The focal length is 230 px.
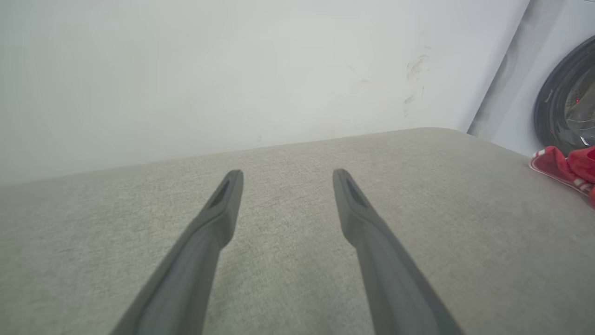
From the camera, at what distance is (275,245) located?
0.167 m

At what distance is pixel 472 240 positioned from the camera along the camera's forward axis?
0.192 meters

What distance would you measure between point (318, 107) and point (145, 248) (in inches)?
17.83

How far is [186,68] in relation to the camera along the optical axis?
0.370m

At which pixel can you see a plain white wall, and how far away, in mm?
[232,70], 406 mm

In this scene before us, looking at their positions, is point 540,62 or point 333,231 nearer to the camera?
point 333,231

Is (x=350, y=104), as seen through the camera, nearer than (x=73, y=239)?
No

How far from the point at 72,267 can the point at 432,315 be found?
0.196 m

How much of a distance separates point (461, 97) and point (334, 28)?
588mm

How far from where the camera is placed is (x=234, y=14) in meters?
0.367

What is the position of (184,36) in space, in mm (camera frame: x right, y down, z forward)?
(-173, -189, 349)

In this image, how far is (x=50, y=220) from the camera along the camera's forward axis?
6.71 inches

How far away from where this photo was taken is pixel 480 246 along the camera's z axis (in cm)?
18.6

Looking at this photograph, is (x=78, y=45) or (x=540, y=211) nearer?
(x=540, y=211)

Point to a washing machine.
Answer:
(565, 103)

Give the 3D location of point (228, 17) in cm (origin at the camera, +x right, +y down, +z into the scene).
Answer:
(-11.0, -22.9, 36.5)

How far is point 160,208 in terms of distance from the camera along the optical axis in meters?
0.192

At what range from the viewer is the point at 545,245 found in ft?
0.641

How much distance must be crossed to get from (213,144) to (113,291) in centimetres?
34.8
